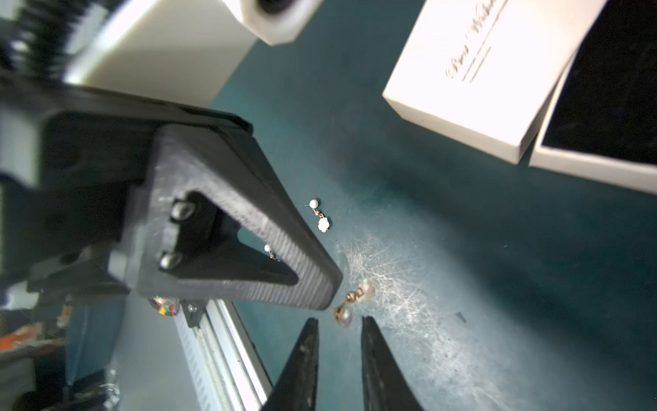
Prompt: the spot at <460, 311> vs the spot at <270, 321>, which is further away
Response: spot at <270, 321>

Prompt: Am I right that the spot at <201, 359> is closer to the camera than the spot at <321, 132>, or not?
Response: No

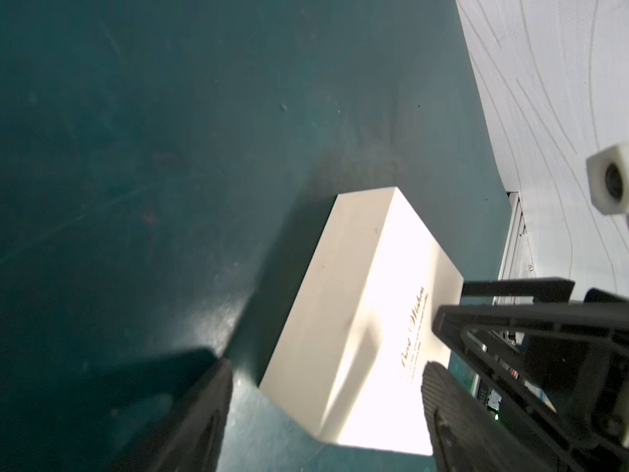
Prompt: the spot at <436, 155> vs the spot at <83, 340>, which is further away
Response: spot at <436, 155>

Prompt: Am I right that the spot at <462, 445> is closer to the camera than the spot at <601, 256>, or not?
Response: Yes

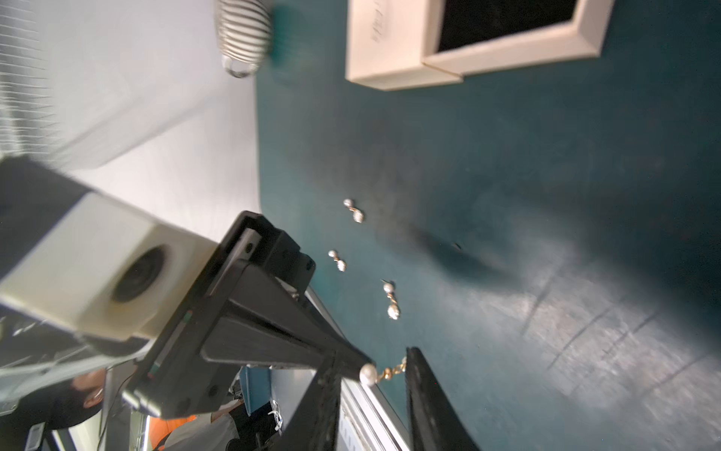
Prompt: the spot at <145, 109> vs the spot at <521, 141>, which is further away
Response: spot at <145, 109>

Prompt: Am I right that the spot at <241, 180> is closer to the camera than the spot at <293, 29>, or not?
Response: No

